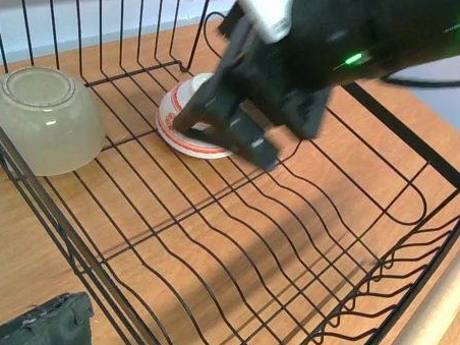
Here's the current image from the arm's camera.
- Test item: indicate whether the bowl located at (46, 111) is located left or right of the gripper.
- left
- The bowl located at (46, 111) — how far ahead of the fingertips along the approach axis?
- 27.9 cm
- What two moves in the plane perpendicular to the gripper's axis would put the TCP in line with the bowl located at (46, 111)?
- left: 21.7 cm / down: 3.2 cm
